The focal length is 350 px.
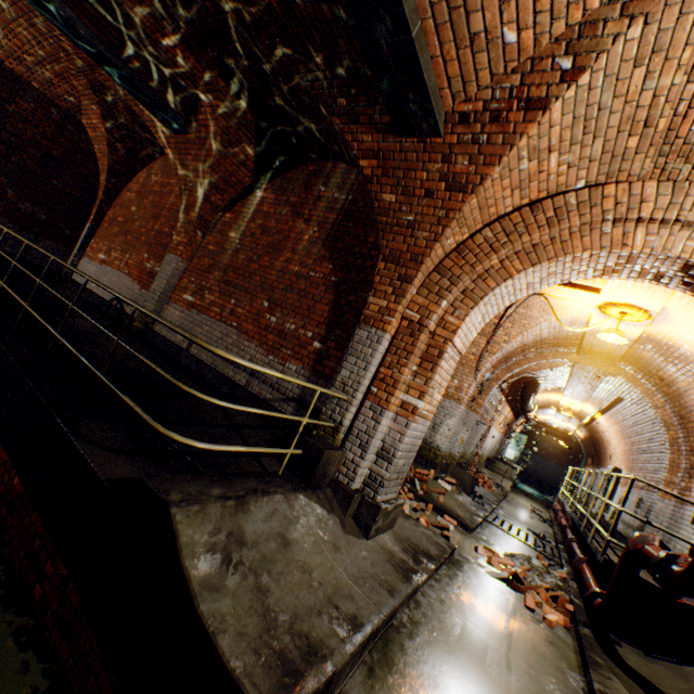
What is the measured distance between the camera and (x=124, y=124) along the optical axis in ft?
26.9

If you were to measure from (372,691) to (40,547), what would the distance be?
2.98 m

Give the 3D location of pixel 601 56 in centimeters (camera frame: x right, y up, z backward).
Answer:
(194, 221, -264)

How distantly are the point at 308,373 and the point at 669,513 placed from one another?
27.8 ft

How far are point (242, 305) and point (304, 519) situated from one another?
387 centimetres

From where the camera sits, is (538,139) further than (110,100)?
No

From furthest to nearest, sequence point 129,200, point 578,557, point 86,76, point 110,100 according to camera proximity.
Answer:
point 129,200
point 110,100
point 86,76
point 578,557

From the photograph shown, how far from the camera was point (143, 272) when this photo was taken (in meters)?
7.89

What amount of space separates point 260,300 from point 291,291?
625 mm

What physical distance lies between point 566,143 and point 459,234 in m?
1.29

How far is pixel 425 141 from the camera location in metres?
3.85

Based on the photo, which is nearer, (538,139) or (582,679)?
(538,139)

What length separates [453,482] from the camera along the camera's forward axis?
841 cm

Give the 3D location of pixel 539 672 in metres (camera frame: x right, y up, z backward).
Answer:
(1.84, -3.11, -3.31)

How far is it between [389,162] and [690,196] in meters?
3.02

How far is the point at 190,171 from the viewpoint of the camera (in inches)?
271

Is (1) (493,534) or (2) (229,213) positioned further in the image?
(1) (493,534)

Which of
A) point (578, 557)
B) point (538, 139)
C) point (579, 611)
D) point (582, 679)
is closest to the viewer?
point (538, 139)

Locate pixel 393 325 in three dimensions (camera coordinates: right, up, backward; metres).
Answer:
(0.58, 0.27, -4.35)

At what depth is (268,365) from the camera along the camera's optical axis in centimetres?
537

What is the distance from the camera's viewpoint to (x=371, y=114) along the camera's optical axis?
4.05 m

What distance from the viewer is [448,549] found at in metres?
5.02

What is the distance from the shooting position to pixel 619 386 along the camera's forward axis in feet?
32.2
